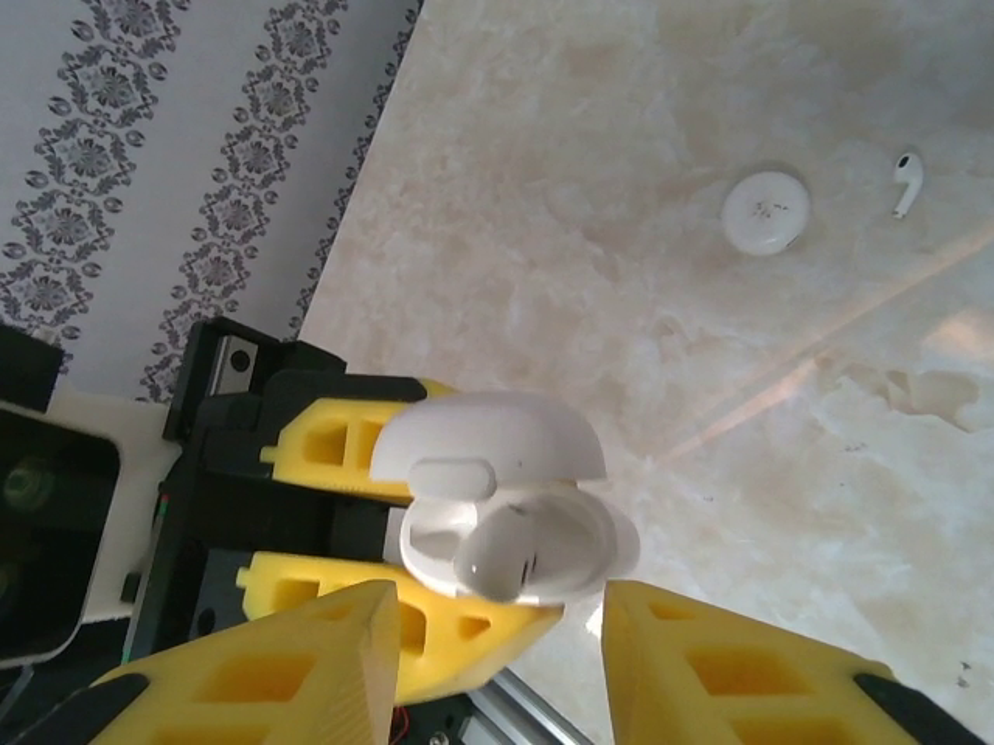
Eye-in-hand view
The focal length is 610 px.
the earbud at x=909, y=171 lateral displacement relative to the gripper (millimeters): 224 right
wrist image vertical delta from the gripper axis to the earbud at x=909, y=171 (millimeters): 31 up
